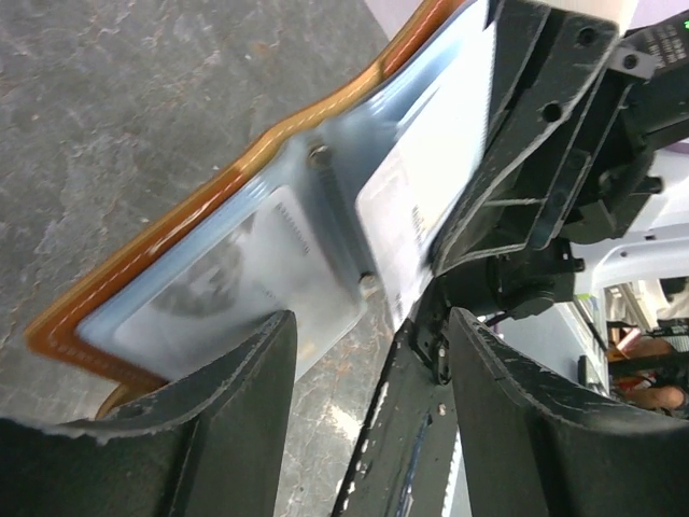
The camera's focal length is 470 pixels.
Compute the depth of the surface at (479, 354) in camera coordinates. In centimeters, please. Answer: roughly 9.9 cm
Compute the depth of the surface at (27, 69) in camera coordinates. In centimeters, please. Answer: roughly 26.6 cm
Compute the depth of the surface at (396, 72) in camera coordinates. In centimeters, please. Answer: roughly 11.6 cm
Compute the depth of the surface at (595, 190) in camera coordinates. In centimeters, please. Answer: roughly 29.4 cm
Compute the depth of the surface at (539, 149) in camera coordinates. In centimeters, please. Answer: roughly 20.2 cm
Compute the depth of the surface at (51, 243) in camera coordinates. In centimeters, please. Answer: roughly 24.8 cm
